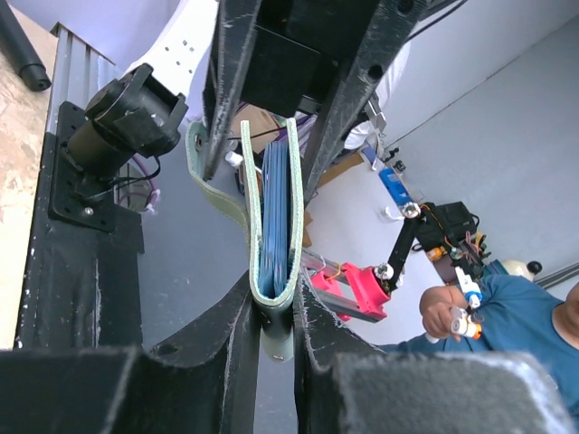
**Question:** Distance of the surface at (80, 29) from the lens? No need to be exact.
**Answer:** 58 cm

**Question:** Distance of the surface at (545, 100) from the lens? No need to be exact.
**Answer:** 265 cm

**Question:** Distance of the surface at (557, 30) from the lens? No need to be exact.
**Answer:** 276 cm

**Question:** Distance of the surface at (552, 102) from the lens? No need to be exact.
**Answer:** 262 cm

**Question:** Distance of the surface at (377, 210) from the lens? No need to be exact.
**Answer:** 286 cm

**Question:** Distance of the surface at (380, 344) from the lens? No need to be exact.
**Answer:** 245 cm

